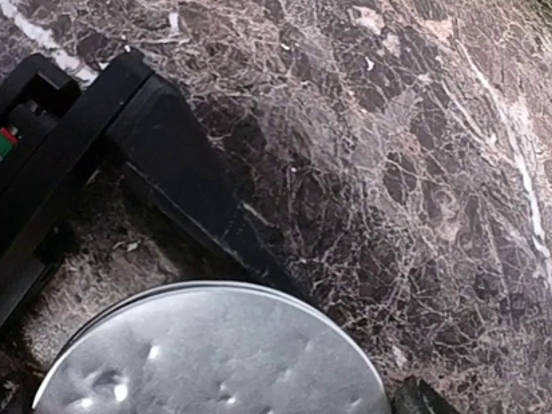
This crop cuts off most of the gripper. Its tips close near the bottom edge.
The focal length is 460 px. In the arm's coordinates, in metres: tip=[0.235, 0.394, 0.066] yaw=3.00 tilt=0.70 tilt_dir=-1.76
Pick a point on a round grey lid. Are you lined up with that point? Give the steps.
Round grey lid: at (202, 391)
Where the gripper would land if lowered vertically: (211, 412)
Error right in the image ~ -0.002 m
Error up in the image ~ 0.008 m
Image right, in the arm's axes = (cos(yaw), sin(yaw)) = (cos(3.00), sin(3.00)) = (-0.990, 0.141)
Image up, in the arm's axes = (-sin(yaw), cos(yaw)) = (-0.141, -0.990)
Move = error right * image right + error up * image up = -0.002 * (-0.990, 0.141) + 0.008 * (-0.141, -0.990) = (0.001, -0.008) m
Target = tip + move = (0.235, 0.394) + (0.001, -0.008) = (0.236, 0.386) m
Distance to move = sqrt(0.001**2 + (-0.008)**2) = 0.008 m
Lined up (within 0.02 m)? 0.008 < 0.02, so yes
